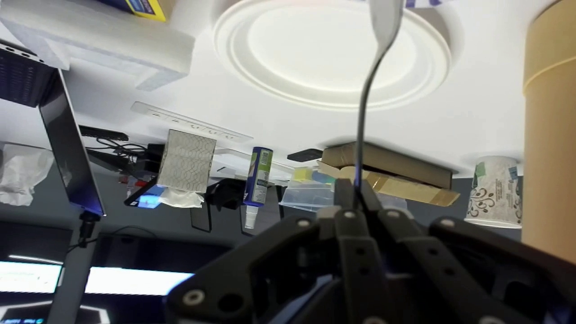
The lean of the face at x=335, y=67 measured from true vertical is 90°.
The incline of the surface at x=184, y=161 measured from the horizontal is 85°.
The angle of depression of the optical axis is 11°.
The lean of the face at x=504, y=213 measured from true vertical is 4°.
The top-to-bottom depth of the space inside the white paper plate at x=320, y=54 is 1.8cm.
